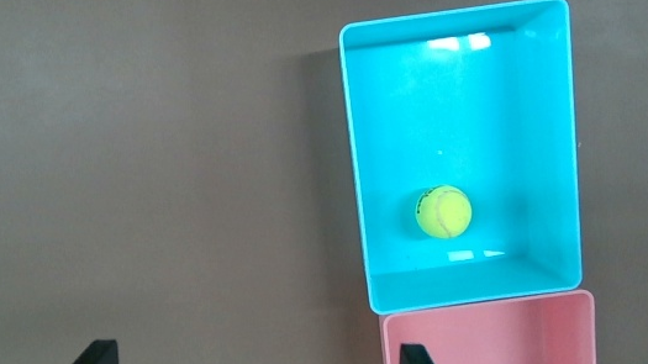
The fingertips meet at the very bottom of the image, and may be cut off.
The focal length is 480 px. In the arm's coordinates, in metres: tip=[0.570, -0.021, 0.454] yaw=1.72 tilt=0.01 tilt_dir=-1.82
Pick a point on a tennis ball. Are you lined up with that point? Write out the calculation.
Tennis ball: at (443, 210)
Where the gripper would land: (287, 187)
Error right in the image ≈ 0.186 m
Error up in the image ≈ -0.022 m
Image right, in the arm's axes = (cos(yaw), sin(yaw)) = (cos(1.72), sin(1.72)) = (-0.149, 0.989)
Image up, in the arm's axes = (-sin(yaw), cos(yaw)) = (-0.989, -0.149)
Move = error right × image right + error up × image up = 0.186 × (-0.149, 0.989) + (-0.022) × (-0.989, -0.149) = (-0.006, 0.187) m
Goal = tip + move = (0.570, -0.021) + (-0.006, 0.187) = (0.564, 0.166) m
Length of the move = √((-0.006)² + 0.187²) = 0.187 m
Lined up (within 0.02 m)? 0.187 ≥ 0.02, so no
